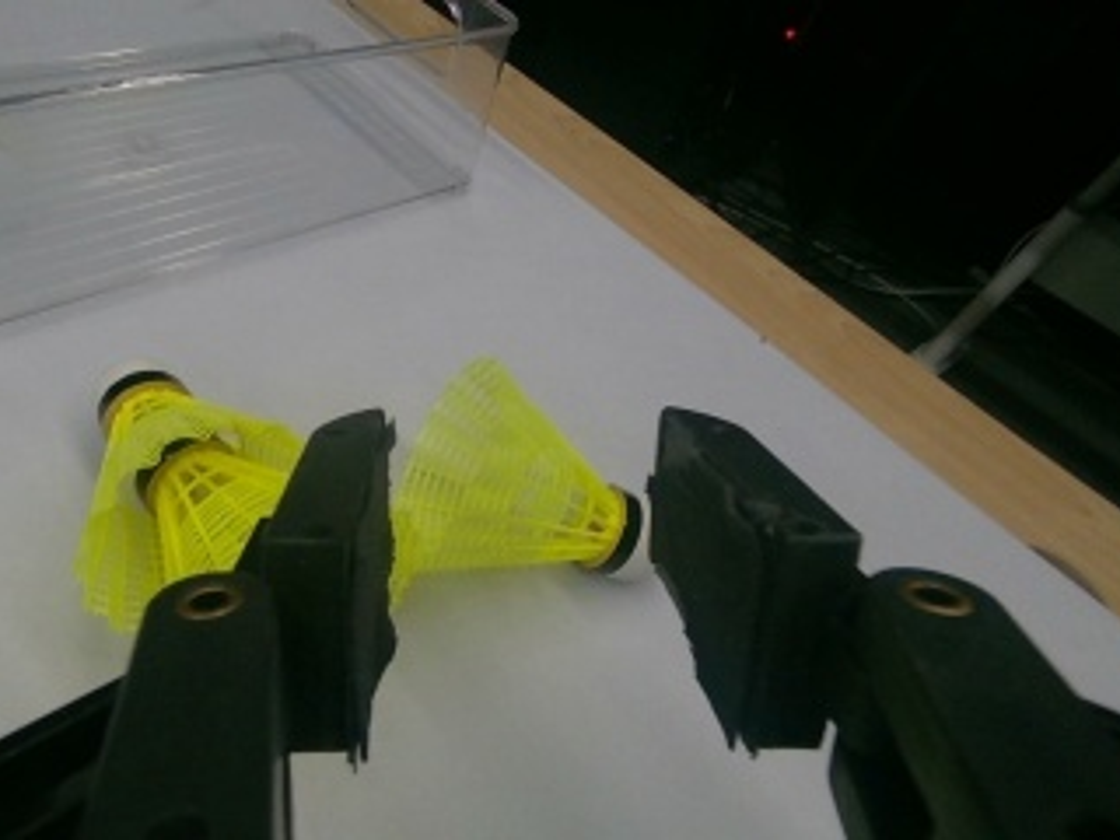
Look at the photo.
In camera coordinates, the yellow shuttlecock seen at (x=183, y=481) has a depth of 18.2 cm.
